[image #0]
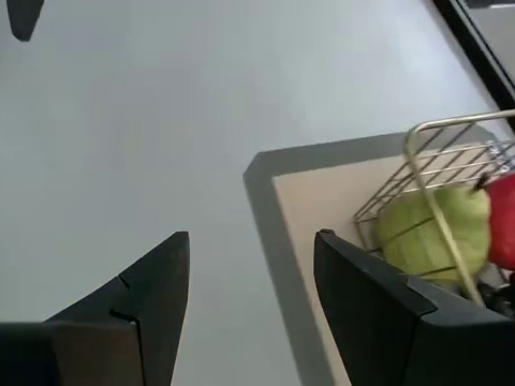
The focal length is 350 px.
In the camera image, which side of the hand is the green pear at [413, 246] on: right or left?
right

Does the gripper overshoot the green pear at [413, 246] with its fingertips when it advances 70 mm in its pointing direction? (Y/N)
N

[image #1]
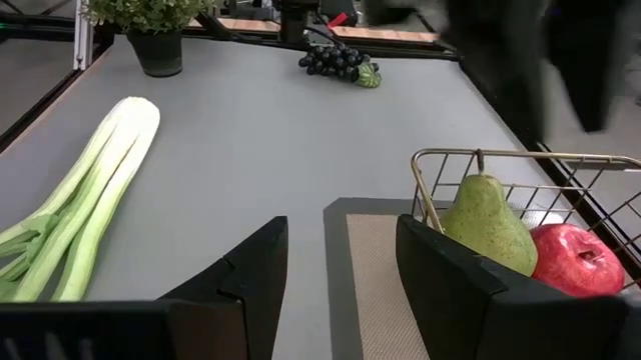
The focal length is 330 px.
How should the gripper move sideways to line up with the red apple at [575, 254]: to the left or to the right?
right

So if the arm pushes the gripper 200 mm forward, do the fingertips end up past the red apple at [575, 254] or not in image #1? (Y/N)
Y

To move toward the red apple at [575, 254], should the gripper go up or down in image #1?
down

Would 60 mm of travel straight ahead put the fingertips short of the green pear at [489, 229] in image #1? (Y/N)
Y

